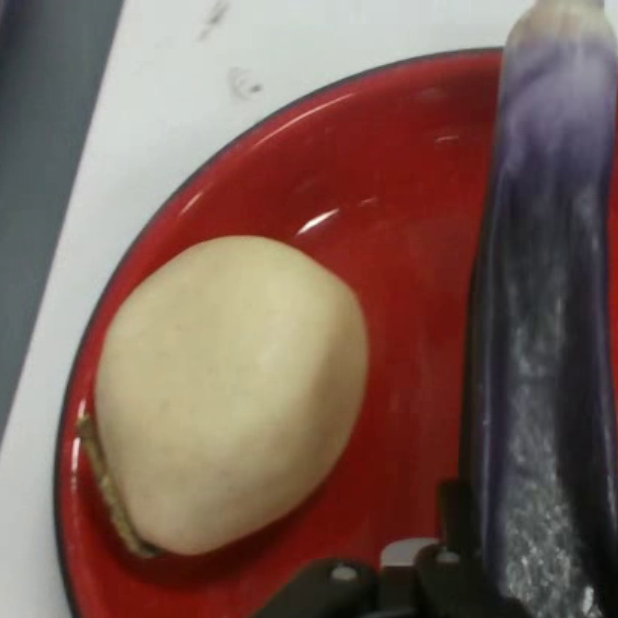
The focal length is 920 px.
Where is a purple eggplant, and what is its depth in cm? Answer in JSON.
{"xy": [544, 302], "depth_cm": 17.8}
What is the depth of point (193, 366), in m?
0.226
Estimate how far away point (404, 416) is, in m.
0.283
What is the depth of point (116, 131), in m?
0.339
